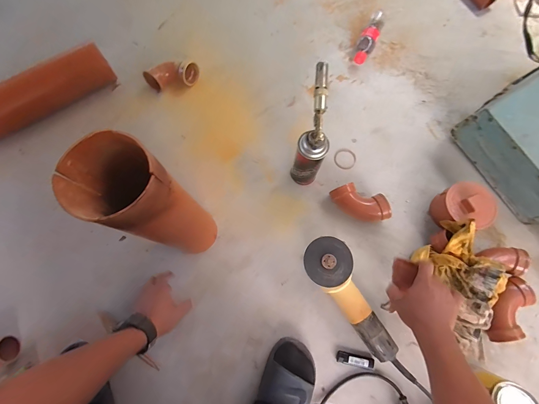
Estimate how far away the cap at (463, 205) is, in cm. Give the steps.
Opposite edges: (428, 207), (497, 207)
Real span ≈ 16.1 cm
Apparent span = 497 - 428 = 69 px
Focal length ≈ 260 px
Depth = focal length * real span / apparent span = 260 * 16.1 / 69 = 60.7 cm
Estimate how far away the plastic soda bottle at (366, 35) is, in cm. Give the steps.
Opposite edges: (381, 10), (357, 64)
Real span ≈ 17.7 cm
Apparent span = sqrt((381 - 357)^2 + (64 - 10)^2) = 59 px
Depth = focal length * real span / apparent span = 260 * 17.7 / 59 = 78.0 cm
